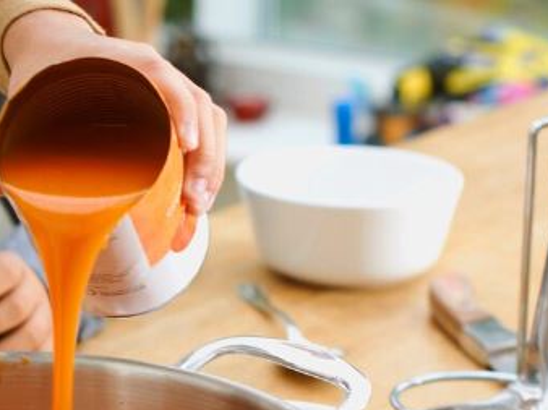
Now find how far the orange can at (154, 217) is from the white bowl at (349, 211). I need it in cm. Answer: 40.6
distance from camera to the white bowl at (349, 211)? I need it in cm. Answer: 154.3
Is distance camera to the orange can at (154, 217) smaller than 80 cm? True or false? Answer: False
